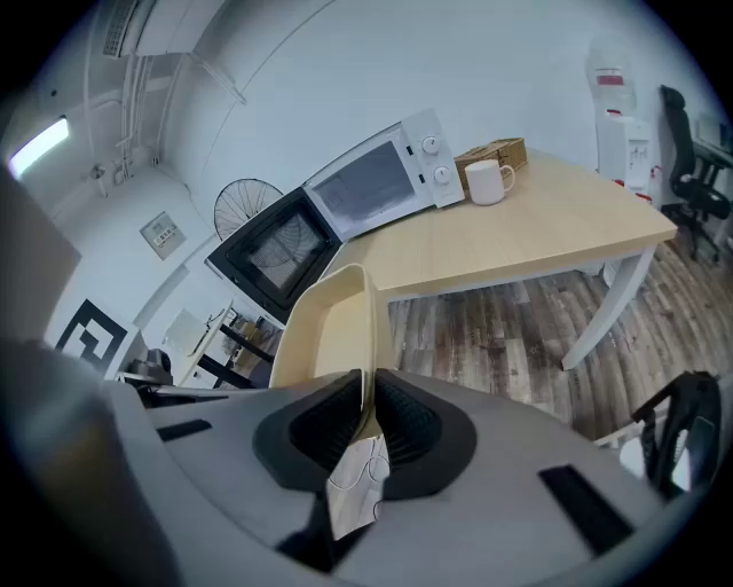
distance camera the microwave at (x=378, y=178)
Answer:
Somewhere near 422 mm.
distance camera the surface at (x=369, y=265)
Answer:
Somewhere near 415 mm.
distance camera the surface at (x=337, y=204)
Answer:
Somewhere near 506 mm.
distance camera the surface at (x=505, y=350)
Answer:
Somewhere near 706 mm.
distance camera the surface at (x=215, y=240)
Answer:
Somewhere near 1274 mm.
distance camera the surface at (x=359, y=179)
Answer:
Somewhere near 432 mm.
